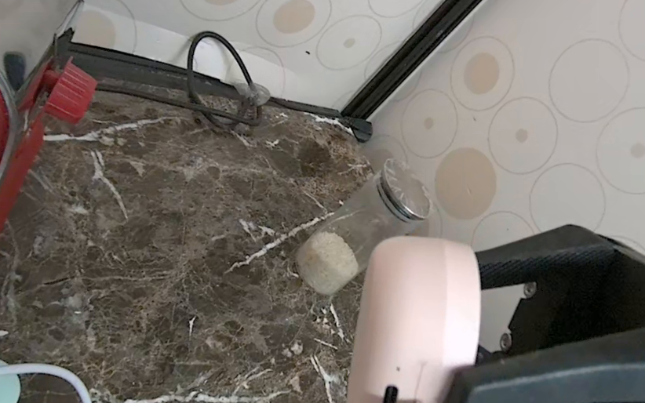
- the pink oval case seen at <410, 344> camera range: 0.116 metres
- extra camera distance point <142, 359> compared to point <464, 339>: 0.311 metres
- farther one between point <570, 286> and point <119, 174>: point <119, 174>
